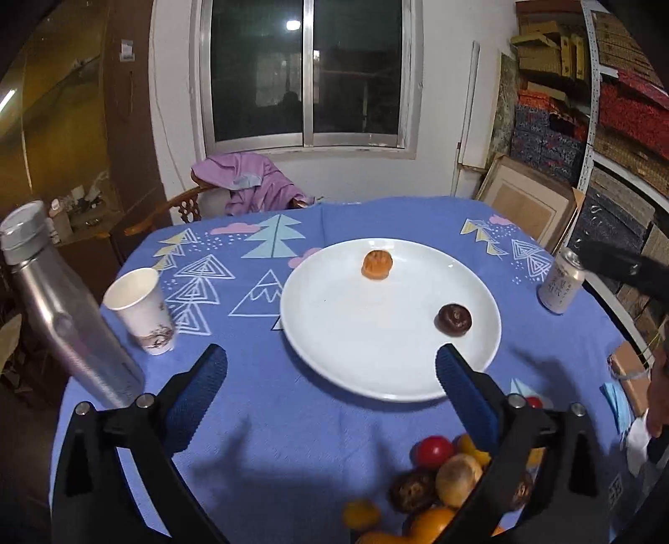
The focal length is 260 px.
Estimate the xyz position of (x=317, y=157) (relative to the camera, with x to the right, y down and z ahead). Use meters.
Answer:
(-0.069, -0.600, 1.217)

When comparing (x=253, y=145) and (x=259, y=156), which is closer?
(x=259, y=156)

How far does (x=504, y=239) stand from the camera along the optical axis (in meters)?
0.46

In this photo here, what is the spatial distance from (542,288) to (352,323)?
1.073 feet

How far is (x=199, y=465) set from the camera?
158 mm

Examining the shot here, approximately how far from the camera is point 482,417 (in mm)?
64

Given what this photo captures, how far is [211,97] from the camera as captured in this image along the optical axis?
3.317 ft

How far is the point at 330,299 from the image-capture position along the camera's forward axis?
322 mm

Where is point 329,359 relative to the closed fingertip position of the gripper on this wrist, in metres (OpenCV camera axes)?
(-0.001, 0.047, 0.112)

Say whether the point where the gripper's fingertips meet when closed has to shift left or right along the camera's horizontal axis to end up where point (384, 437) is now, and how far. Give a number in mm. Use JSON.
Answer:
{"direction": "right", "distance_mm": 47}

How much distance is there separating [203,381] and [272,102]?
143.7cm

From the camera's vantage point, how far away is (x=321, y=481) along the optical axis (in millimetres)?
159

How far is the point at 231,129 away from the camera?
116.9 cm

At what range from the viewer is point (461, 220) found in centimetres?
52.0

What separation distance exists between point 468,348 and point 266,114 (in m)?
1.40

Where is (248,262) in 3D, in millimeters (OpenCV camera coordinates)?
(-127, -21, 386)

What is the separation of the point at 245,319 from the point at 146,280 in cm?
13.2

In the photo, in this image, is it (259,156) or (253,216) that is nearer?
(253,216)

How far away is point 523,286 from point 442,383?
38.2 cm

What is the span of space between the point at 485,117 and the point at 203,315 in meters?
1.67

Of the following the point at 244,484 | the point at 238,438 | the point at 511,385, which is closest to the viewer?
the point at 244,484

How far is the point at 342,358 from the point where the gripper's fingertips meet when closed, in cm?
13.1

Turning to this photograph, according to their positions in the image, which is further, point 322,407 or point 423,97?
point 423,97

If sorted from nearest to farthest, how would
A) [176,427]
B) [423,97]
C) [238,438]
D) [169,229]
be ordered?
[176,427] < [238,438] < [169,229] < [423,97]

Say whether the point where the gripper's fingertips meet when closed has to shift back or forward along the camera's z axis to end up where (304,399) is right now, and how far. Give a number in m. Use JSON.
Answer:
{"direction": "forward", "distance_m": 0.091}

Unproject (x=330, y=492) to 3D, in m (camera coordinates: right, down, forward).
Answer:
(0.000, 0.172, 0.151)

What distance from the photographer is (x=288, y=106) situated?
1.15 meters
